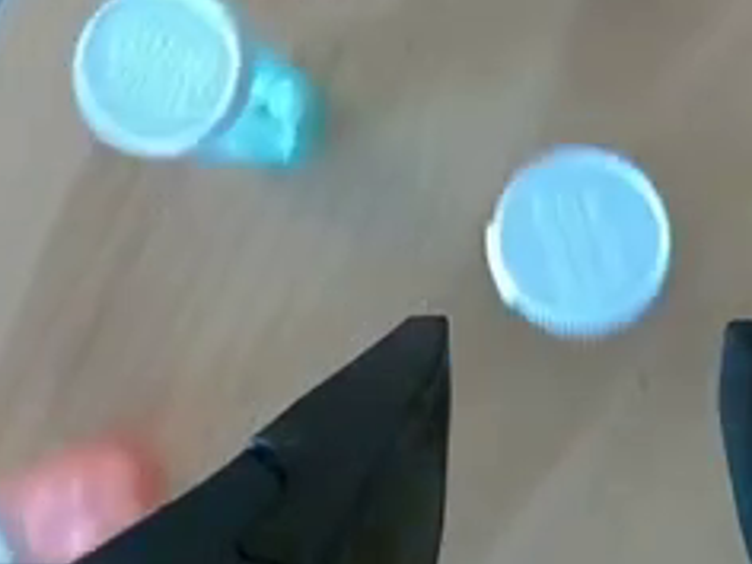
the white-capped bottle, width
2.7 cm
